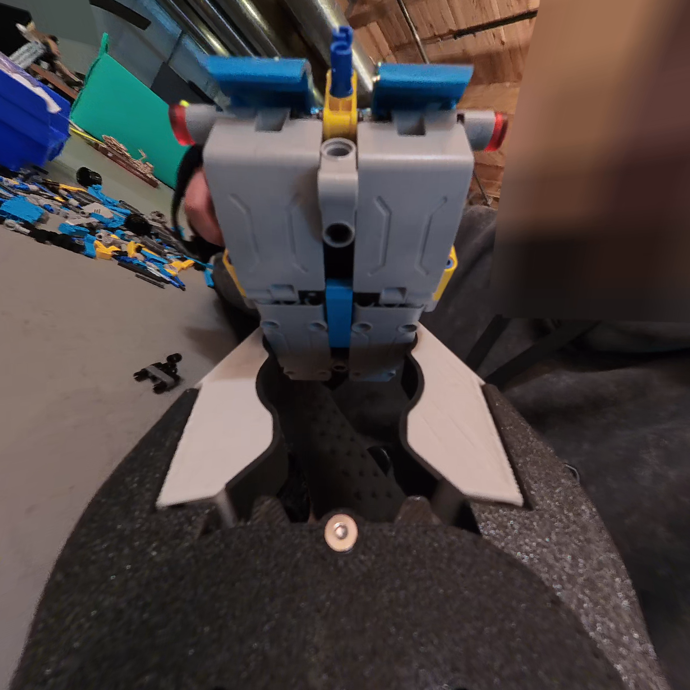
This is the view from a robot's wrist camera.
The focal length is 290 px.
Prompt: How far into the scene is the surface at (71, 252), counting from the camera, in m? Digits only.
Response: 0.305

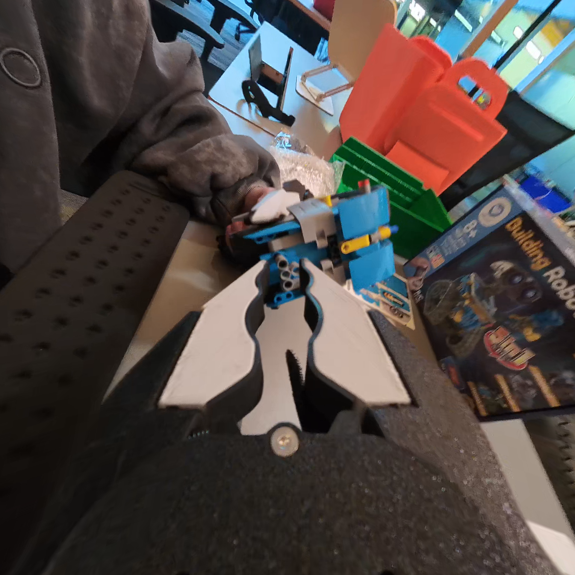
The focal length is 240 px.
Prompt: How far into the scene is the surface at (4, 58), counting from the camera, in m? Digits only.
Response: 0.176

